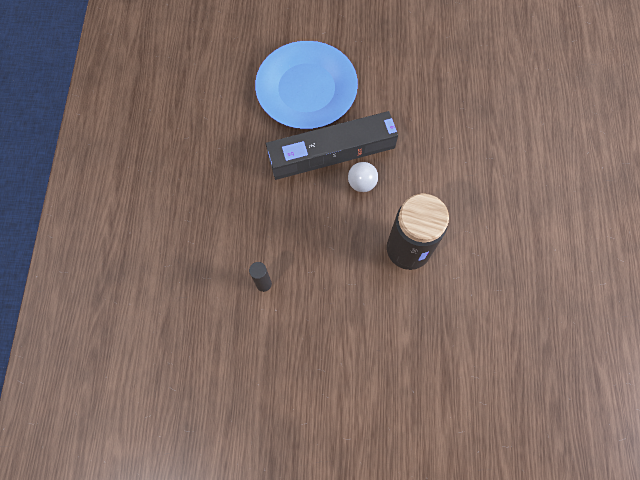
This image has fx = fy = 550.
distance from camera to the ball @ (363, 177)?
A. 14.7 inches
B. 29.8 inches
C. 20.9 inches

B

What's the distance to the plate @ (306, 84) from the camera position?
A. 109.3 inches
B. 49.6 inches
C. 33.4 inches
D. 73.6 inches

C

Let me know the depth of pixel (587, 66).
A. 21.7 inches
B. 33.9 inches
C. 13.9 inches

B

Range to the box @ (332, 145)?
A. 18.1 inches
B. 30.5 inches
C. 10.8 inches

B

